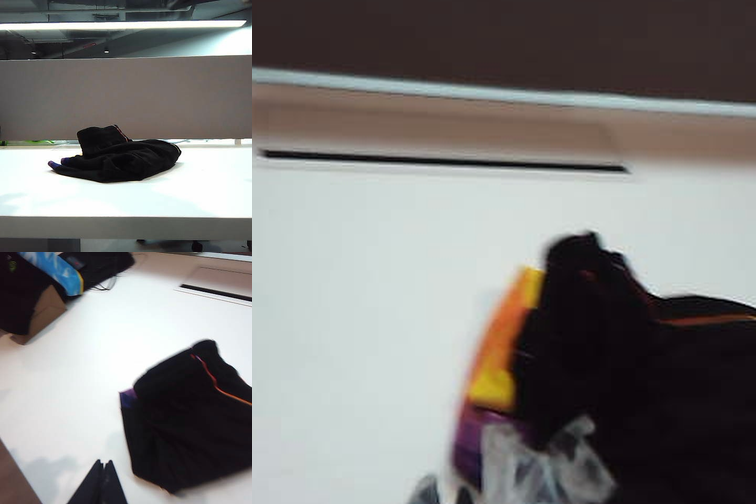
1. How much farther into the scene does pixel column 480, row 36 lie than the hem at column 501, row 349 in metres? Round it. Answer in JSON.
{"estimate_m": 0.24}
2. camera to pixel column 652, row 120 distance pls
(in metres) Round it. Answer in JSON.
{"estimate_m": 0.84}
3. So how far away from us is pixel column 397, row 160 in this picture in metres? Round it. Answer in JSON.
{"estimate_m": 0.67}
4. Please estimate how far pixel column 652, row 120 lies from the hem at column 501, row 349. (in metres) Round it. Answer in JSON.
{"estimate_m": 0.46}
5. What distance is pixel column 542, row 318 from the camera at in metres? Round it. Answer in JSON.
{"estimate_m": 0.46}
